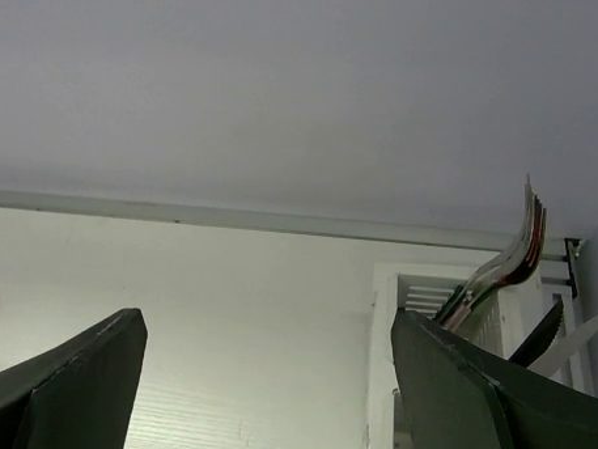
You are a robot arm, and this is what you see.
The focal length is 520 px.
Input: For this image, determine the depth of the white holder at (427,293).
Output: 41.8 cm
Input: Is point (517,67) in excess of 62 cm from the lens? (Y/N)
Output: N
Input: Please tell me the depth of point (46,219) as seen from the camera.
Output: 61.7 cm
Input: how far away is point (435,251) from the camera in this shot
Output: 57.0 cm
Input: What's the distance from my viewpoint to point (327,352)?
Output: 50.5 cm
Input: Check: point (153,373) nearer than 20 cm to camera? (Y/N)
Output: N
